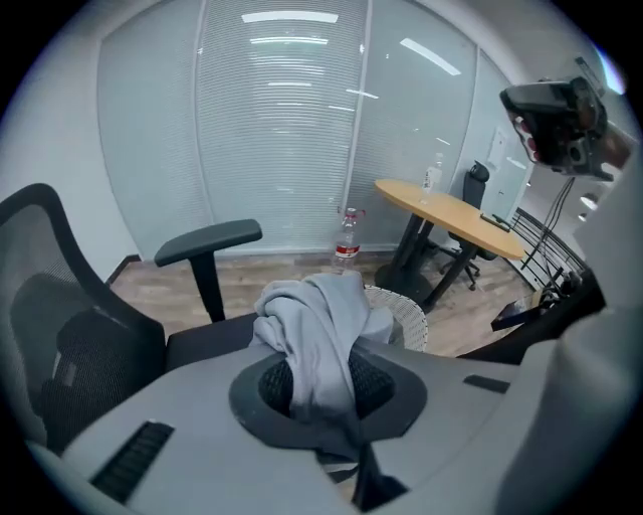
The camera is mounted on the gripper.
the spot at pixel (436, 304) observed depth	108.1 cm.
the spot at pixel (439, 160) distance from lens	47.8 cm.
the spot at pixel (367, 287) depth value	63.5 cm.
the spot at pixel (301, 183) observed depth	106.4 cm.
lens-to-spot at pixel (298, 270) distance	127.7 cm.
